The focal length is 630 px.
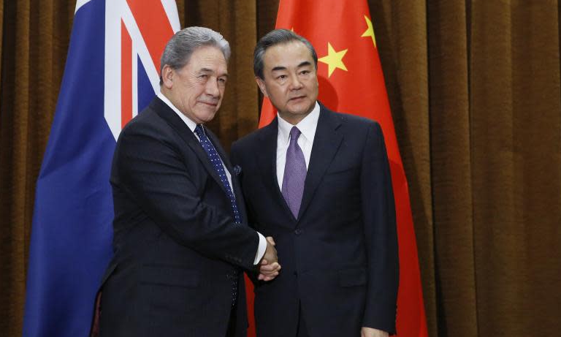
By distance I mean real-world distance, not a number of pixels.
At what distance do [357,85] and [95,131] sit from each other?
1005 millimetres

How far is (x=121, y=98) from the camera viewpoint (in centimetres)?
222

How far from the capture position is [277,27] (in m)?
2.52

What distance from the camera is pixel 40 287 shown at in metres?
2.06

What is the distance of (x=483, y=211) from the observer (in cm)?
298

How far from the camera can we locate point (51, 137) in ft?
7.05

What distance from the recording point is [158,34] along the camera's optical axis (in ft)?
7.54

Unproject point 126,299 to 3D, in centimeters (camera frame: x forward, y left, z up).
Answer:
(152, 37, -31)

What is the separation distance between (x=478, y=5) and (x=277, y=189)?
1.78 m

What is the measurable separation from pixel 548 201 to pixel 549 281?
37cm

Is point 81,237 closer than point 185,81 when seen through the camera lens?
No

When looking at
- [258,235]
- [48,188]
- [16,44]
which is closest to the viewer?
[258,235]

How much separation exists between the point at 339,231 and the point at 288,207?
0.15 meters

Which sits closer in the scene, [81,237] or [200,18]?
[81,237]

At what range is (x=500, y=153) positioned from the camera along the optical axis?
9.70 ft

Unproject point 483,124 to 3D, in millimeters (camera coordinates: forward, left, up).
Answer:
(2996, -950, 206)

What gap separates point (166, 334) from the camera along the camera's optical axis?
148 cm

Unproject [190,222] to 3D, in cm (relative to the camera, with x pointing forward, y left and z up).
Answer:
(147, 21, -13)

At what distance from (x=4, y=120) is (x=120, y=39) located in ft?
2.49

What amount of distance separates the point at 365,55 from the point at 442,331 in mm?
1337

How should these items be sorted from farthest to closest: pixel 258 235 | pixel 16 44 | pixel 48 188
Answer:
pixel 16 44
pixel 48 188
pixel 258 235

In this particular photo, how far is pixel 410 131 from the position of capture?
9.49 ft

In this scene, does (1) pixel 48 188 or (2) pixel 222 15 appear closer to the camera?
(1) pixel 48 188
